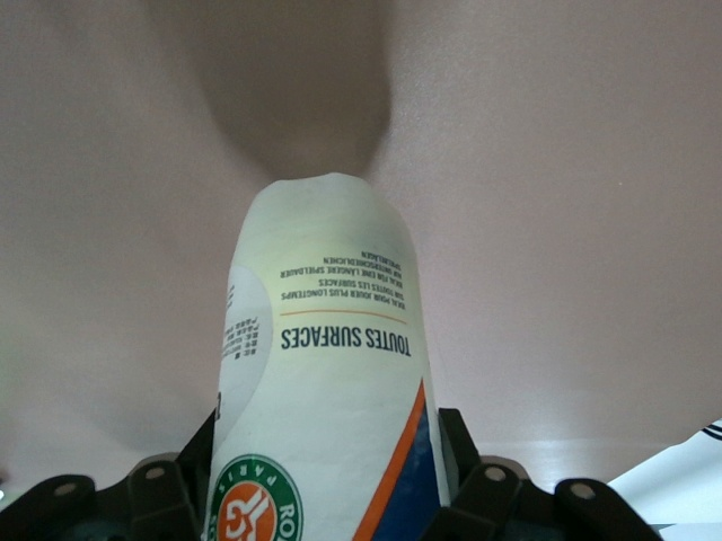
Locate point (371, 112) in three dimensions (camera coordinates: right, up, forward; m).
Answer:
(0.003, 0.071, 0.190)

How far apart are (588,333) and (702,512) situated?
1.055 m

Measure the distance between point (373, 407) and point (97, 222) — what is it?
0.662 feet

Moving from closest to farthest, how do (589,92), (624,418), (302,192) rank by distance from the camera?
1. (302,192)
2. (589,92)
3. (624,418)

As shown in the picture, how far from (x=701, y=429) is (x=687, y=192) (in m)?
0.462

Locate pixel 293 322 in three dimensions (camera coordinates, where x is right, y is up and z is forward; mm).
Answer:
(-20, -13, 123)

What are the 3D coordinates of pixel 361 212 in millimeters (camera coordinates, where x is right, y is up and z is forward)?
(-1, 22, 151)

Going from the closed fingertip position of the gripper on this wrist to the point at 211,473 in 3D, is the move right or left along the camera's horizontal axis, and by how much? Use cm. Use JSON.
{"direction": "left", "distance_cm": 3.1}

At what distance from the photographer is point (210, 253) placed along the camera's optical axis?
0.258 metres

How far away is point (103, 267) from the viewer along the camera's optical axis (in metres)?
0.267

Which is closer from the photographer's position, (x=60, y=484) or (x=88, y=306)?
(x=60, y=484)

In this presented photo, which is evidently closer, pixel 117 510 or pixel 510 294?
pixel 117 510

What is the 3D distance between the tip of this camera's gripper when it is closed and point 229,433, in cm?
5.8

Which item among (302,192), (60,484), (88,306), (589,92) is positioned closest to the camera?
(60,484)

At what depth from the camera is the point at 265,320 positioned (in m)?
0.127

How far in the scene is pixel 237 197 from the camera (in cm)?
22.6

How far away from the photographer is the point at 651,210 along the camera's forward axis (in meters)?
0.240

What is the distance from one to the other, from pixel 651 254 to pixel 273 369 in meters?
0.256

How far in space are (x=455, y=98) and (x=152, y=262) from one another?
19.6 centimetres

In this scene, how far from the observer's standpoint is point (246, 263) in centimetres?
14.4

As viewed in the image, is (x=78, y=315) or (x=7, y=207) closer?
(x=7, y=207)

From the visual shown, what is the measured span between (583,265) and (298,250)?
0.700 ft

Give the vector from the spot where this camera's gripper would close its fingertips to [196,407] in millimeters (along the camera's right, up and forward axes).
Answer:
(-159, -71, 275)

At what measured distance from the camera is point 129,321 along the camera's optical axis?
0.314 m

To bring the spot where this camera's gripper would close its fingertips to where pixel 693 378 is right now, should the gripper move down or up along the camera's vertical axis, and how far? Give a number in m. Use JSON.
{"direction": "down", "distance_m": 0.037}

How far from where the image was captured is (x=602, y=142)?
205mm

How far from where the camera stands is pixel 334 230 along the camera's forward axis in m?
0.142
